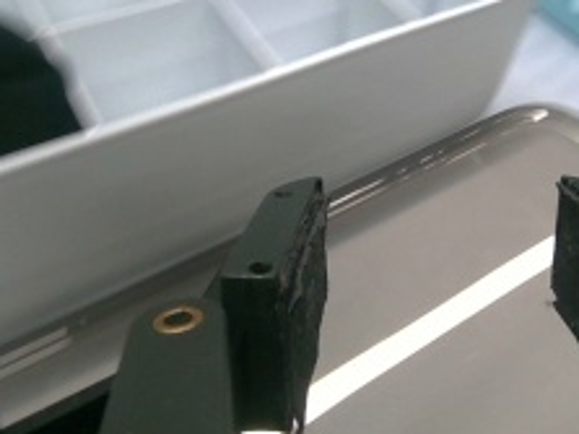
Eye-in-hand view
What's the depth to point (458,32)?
I'd estimate 19 centimetres.
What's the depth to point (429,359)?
I'd estimate 19 centimetres.
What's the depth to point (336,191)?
I'd estimate 23 centimetres.
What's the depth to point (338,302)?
I'd estimate 21 centimetres.
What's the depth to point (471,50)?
I'd estimate 20 centimetres.
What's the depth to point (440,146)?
I'd estimate 24 centimetres.
